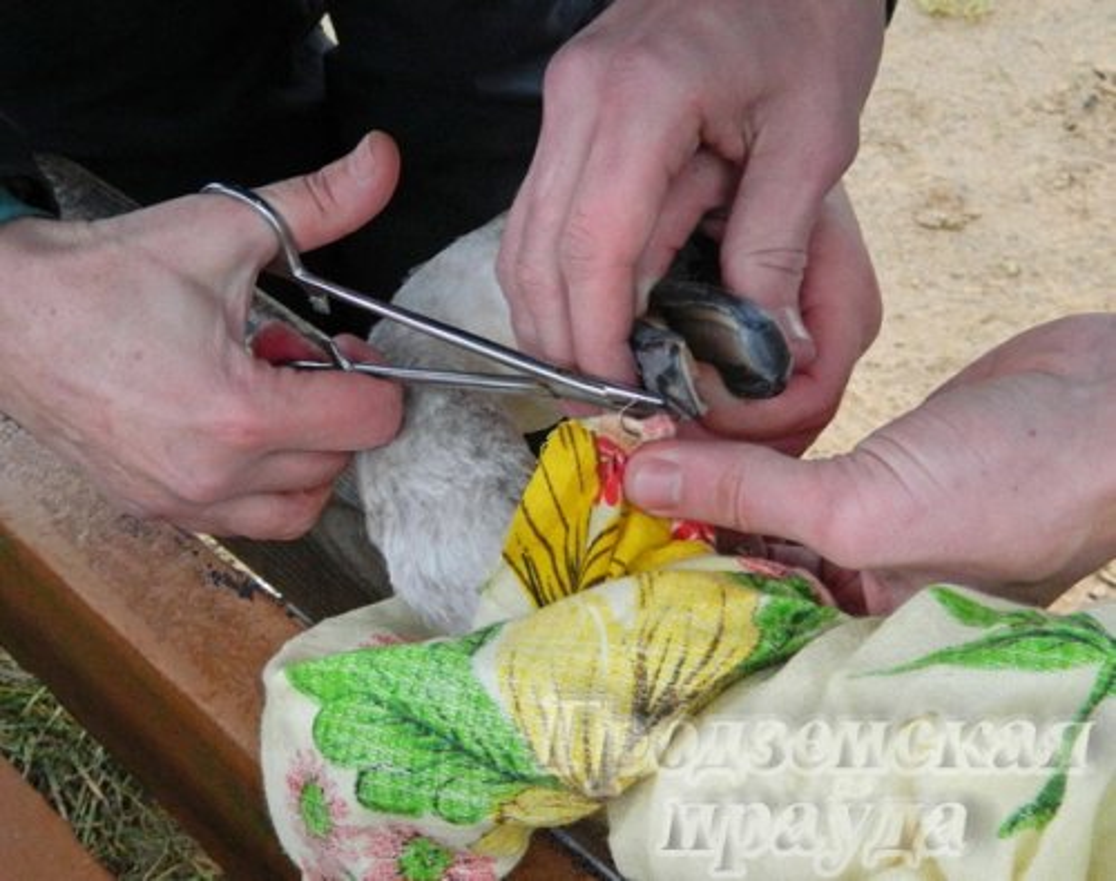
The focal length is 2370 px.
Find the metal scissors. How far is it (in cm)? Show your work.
Pixel: (451, 335)
Opposite edges: (206, 188), (670, 411)
Size in the image = √((670 - 206)² + (411 - 188)²) = 515 px
Physical size ≈ 15.0 cm
Distance from the camera = focal length · physical size / size in the image = 2370 · 15.0 / 515 = 69.0 cm
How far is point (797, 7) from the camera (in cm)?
75.6
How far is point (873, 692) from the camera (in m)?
0.58
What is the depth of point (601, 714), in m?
0.60
